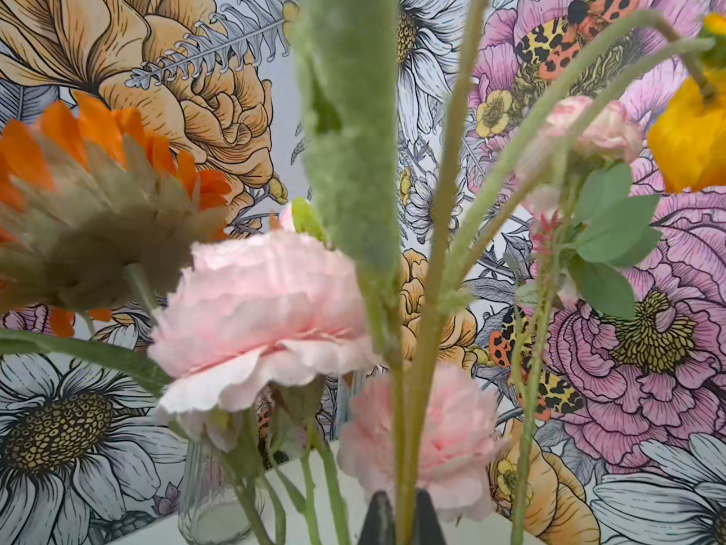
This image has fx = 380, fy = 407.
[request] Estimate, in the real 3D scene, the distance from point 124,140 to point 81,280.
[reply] 5.0cm
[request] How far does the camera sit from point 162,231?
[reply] 15.8cm
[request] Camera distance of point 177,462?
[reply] 58.8cm
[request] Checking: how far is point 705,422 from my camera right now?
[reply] 36.5cm
